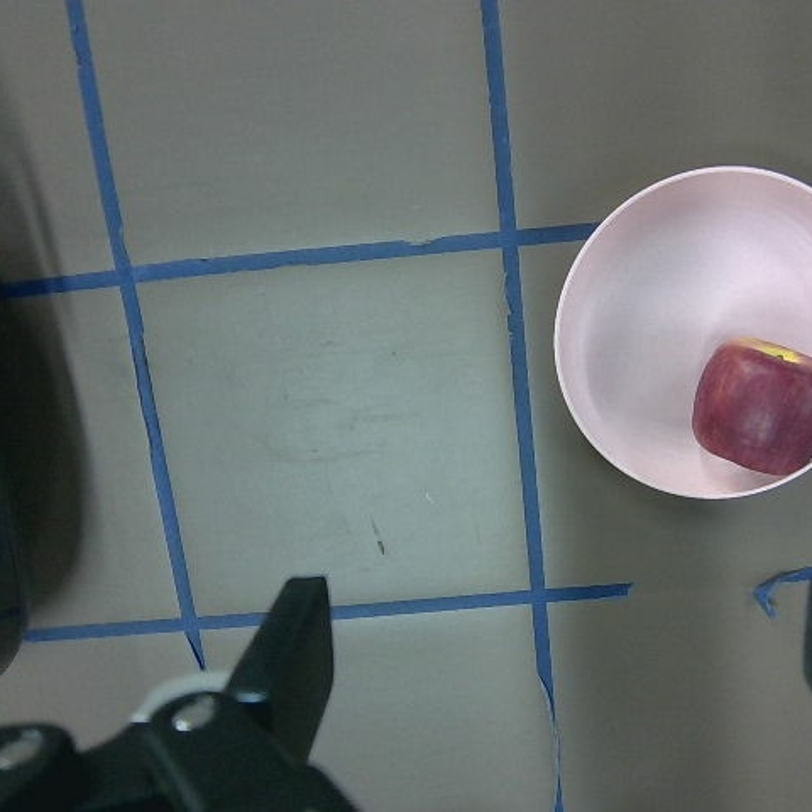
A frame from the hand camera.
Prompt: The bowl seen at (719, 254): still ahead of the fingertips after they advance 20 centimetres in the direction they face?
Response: Yes

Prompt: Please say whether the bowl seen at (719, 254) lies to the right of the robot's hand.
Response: Yes

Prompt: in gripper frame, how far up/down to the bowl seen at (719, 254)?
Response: Up: 6.0 centimetres

